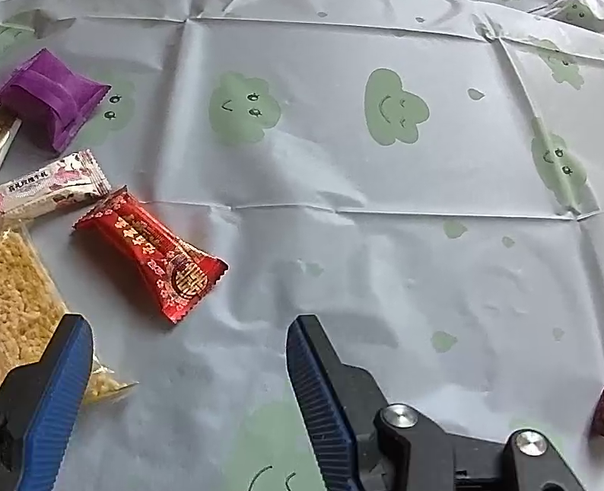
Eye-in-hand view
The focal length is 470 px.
Between the tablecloth @ (351, 201) and the point at (218, 64), what's the distance? [cm] Leave out the unit.
13.7
Order the point at (344, 39) and the tablecloth @ (351, 201) by distance to the camera: which is closest?
tablecloth @ (351, 201)
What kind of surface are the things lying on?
A pale grey tablecloth with green cartoon shapes
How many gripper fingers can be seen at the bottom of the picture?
Two
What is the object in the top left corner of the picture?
It is a small item in a shiny purple wrapper.
Tell me how far into the scene the point at (344, 162) sits, measured from the camera. [cm] Leave out the unit.
26.9
